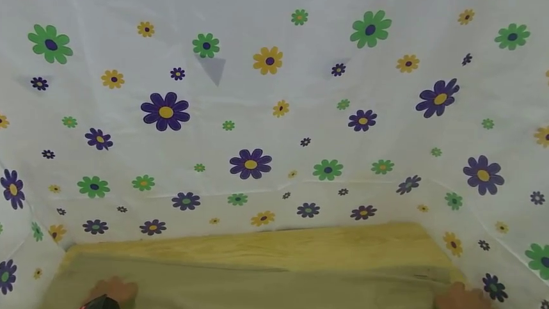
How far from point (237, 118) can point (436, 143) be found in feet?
1.591

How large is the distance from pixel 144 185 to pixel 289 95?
40.7cm

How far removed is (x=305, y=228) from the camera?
0.976 meters

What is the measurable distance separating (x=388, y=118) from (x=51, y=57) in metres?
0.700

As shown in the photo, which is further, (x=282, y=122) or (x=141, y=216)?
(x=141, y=216)

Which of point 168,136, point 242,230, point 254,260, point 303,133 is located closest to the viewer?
point 168,136

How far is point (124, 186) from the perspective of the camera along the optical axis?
2.471ft

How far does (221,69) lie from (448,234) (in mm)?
715

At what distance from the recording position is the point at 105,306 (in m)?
0.534

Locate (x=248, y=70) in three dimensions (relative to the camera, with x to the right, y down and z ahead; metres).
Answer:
(-0.051, -0.181, 0.636)

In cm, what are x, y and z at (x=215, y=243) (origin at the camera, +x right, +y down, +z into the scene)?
(-16.4, 27.7, 89.0)

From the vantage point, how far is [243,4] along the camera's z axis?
572 mm

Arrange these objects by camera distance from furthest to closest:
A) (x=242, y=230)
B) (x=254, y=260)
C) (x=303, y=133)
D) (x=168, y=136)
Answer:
(x=242, y=230) > (x=254, y=260) > (x=303, y=133) > (x=168, y=136)

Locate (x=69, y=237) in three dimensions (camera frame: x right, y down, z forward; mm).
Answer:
(-571, 259, 845)

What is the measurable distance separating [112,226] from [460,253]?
0.879 meters

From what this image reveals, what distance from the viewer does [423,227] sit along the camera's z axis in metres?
0.959

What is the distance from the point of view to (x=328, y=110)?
743 millimetres

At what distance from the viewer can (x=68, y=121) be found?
2.080ft

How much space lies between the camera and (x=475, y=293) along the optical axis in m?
0.699

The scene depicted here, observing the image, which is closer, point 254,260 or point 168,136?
point 168,136

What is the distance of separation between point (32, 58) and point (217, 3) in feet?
1.155

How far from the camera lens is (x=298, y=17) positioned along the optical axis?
0.605 meters
